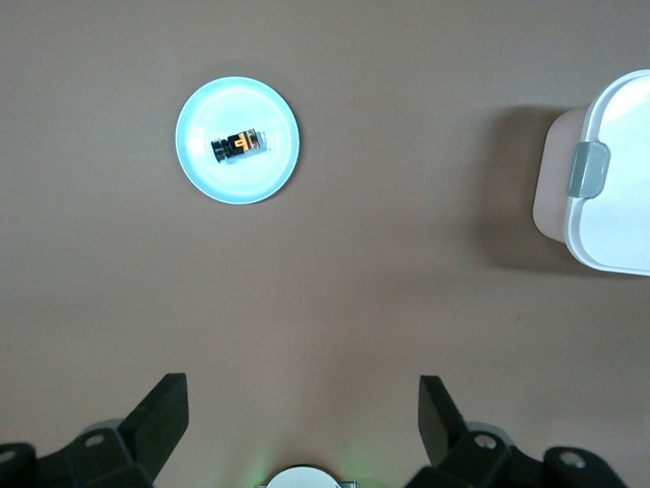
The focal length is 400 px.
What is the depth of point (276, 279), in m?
0.645
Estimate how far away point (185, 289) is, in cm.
64.8
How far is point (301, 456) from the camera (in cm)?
70.8
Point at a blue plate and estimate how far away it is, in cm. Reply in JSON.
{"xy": [231, 106], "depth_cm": 58.7}
